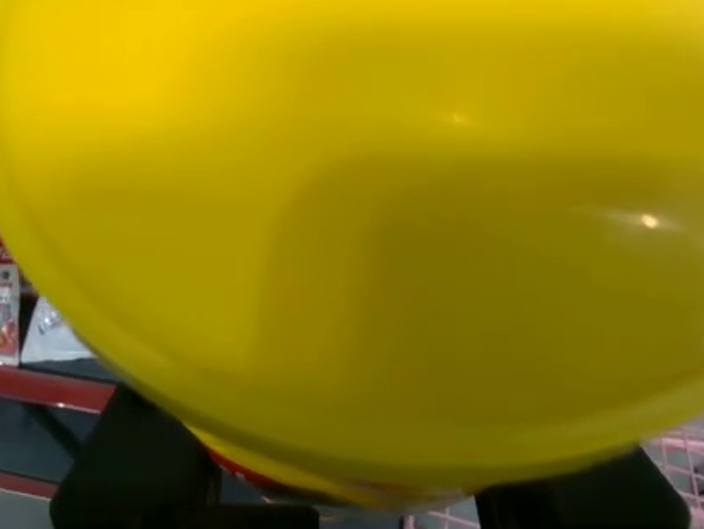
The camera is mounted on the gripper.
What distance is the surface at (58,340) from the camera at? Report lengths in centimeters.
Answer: 61.7 centimeters.
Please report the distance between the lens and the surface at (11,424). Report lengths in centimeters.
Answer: 94.7 centimeters.
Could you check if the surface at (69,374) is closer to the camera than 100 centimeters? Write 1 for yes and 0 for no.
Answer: 1
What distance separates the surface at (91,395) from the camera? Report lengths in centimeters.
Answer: 62.1 centimeters.
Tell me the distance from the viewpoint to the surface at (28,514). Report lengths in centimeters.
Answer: 92.2 centimeters.
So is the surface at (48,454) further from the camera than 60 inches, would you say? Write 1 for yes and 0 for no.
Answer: 0
